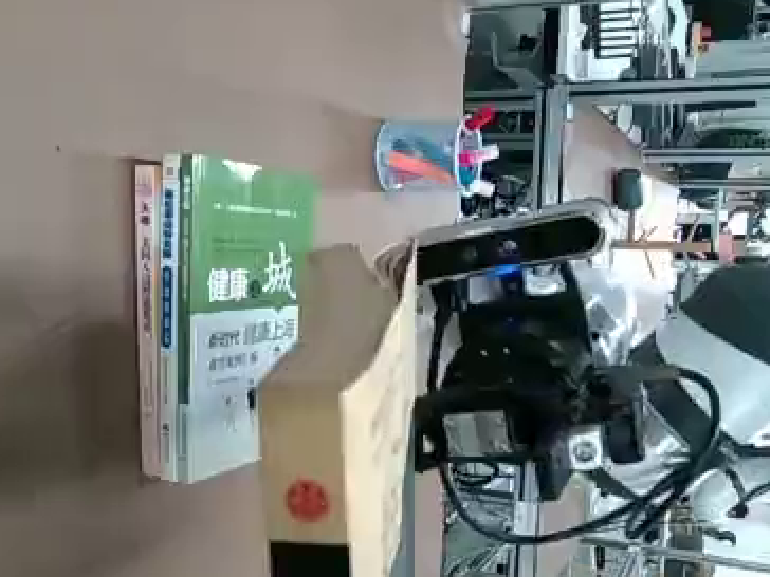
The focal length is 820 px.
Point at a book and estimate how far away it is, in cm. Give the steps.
Position in the image: (227, 250)
Edge pixels: (226, 159), (226, 470)
Span in pixels = 470 - 159 = 311 px
Physical span ≈ 23.7 cm
Distance from the camera = focal length × physical span / span in pixels = 820 × 23.7 / 311 = 62.5 cm
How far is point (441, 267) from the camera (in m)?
0.395
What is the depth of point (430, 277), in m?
0.400
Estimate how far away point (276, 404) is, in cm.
9.7
